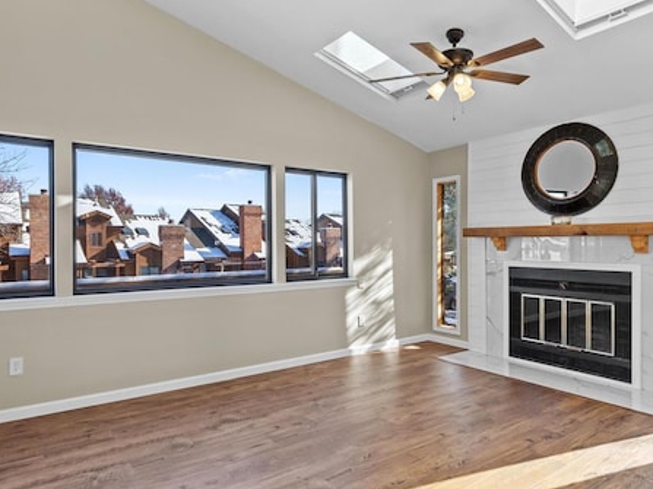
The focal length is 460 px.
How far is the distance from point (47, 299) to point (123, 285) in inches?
24.7

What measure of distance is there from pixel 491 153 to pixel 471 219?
0.80 metres

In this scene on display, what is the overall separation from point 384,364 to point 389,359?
0.65 ft

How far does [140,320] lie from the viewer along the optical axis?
13.2ft

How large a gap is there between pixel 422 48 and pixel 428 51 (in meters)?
0.06

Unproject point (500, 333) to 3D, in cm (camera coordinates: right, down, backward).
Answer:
(199, 102, -529)

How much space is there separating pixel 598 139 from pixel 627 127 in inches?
9.9

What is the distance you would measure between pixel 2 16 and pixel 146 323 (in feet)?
8.56

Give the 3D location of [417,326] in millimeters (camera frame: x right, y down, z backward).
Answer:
(1206, 1096, -6152)

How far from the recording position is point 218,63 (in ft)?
14.8

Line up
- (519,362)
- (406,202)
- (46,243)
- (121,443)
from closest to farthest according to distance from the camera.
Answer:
(121,443) < (46,243) < (519,362) < (406,202)

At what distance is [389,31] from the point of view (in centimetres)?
386

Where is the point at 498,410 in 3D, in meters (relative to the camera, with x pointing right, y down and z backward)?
(1.37, 1.33, -3.67)

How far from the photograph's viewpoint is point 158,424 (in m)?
3.41

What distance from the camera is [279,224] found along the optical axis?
4934 millimetres

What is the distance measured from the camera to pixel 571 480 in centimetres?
259

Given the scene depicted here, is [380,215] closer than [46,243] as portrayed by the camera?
No

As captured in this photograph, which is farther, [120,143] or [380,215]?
[380,215]

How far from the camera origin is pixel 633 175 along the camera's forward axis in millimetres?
4218

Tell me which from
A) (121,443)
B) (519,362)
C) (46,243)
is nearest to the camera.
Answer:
(121,443)

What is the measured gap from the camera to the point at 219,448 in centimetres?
301

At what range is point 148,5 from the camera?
4.10m

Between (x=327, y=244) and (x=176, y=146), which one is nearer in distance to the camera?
(x=176, y=146)
